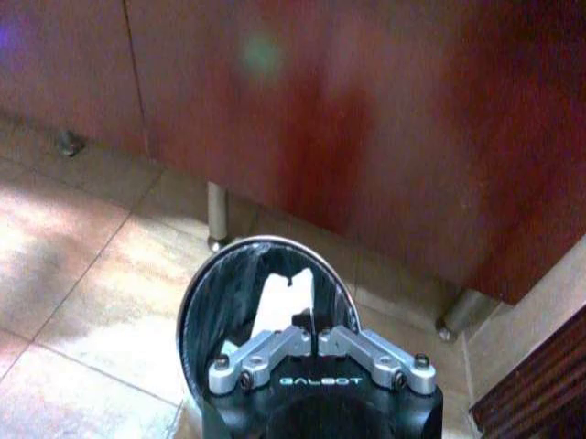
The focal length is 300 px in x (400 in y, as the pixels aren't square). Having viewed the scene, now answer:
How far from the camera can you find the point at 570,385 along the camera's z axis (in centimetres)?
43.2

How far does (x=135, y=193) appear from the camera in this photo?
0.834 m

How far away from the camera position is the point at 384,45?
409 mm

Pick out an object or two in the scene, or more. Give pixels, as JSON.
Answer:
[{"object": "trash bin", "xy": [206, 294]}]

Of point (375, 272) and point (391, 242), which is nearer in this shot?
point (391, 242)

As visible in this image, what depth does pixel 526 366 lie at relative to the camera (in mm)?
504

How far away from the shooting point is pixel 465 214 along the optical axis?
50.3 centimetres

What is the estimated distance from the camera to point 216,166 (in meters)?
0.592

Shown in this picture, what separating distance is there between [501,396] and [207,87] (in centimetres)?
67.9

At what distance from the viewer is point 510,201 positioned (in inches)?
18.59

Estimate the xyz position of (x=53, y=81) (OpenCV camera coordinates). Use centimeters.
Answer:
(-48.0, -21.5, 58.8)

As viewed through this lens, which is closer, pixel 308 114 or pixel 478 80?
pixel 478 80

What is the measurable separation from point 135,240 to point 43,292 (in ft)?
0.634

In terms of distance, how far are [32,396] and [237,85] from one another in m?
0.538

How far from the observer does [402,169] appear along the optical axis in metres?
0.493

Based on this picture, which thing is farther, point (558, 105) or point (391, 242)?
point (391, 242)

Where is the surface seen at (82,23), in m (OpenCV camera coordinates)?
(-0.365, -0.262, 0.509)

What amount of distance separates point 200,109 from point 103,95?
20.7 centimetres
